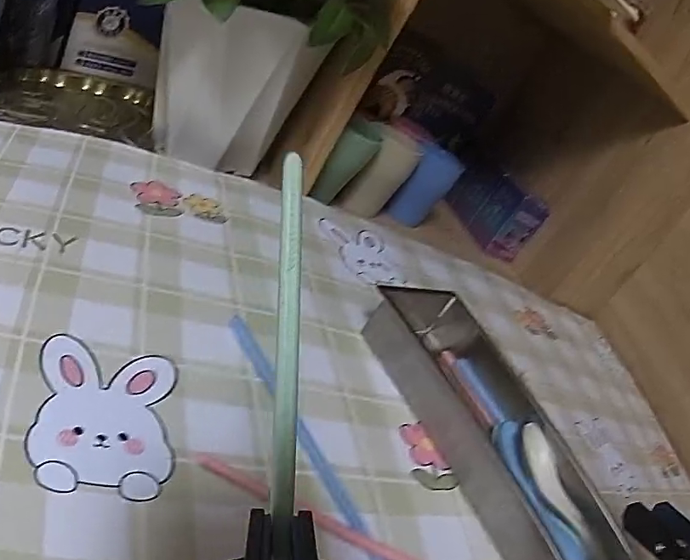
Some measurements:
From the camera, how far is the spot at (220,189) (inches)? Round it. 18 in.
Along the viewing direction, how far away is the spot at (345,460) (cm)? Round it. 28 cm.
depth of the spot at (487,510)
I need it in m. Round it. 0.29 m.
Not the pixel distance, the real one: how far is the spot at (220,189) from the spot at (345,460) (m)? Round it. 0.28 m.
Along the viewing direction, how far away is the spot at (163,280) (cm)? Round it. 32 cm.
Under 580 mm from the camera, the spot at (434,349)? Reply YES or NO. YES.
